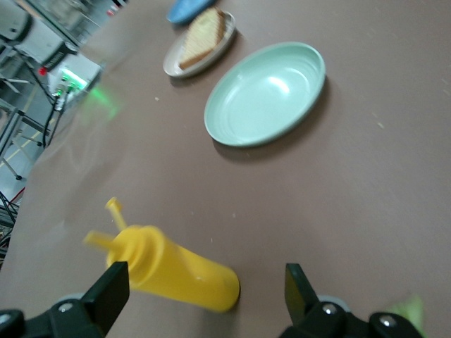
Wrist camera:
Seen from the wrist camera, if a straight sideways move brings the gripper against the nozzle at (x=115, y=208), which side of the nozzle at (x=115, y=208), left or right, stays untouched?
Left

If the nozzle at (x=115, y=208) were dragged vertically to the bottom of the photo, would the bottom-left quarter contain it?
Yes

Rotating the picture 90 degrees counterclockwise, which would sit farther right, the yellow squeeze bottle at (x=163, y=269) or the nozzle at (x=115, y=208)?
The yellow squeeze bottle

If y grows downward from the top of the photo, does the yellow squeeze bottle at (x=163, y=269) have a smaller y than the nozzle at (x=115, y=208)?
No

